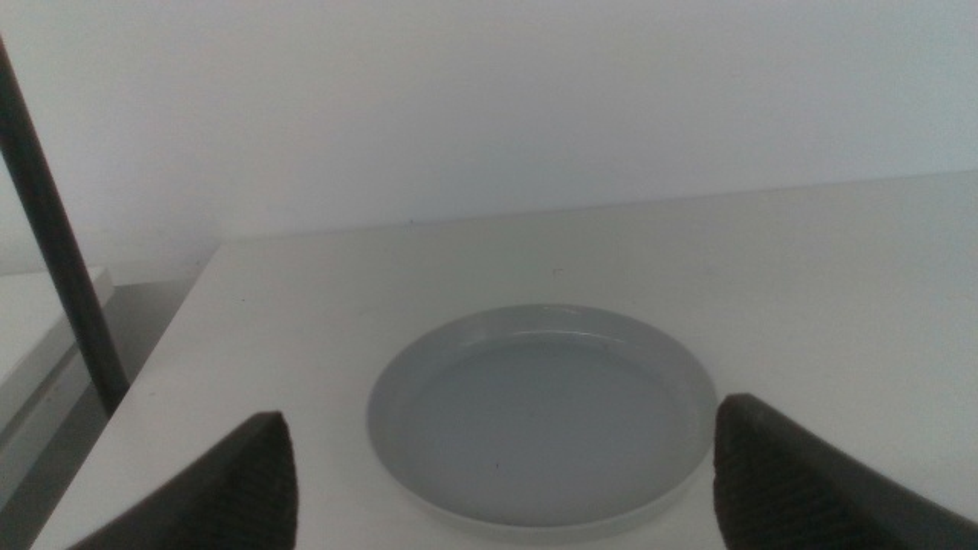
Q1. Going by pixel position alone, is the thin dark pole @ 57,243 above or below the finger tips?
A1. above

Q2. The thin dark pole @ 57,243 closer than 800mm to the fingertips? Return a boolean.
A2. true

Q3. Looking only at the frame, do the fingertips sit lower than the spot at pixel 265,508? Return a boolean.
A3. false

